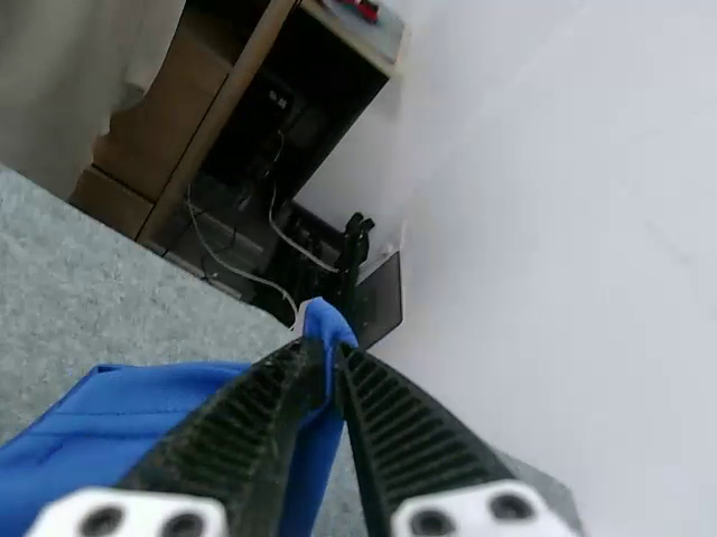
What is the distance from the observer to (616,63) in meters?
0.786

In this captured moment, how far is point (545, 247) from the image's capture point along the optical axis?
2.442ft

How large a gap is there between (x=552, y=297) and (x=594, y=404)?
169 mm

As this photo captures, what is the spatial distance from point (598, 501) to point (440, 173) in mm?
817

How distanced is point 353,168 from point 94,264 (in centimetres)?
105.4

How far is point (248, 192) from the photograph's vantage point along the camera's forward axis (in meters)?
1.385

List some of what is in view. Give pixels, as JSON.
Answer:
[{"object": "blue shirt", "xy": [136, 414]}]

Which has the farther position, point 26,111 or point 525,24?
point 525,24

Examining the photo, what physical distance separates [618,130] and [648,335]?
0.325 m

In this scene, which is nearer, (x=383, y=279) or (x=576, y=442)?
(x=576, y=442)

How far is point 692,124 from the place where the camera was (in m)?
0.605

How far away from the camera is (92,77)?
2.115 feet

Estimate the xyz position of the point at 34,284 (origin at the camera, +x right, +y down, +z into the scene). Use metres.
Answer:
(-0.219, 0.016, 0.353)

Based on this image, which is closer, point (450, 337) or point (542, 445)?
point (542, 445)

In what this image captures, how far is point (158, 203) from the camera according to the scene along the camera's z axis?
105.3 centimetres

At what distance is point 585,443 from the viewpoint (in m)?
0.540

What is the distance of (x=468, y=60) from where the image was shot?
113.0 cm

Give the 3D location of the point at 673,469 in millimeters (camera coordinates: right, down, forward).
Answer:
(286, 185, 451)
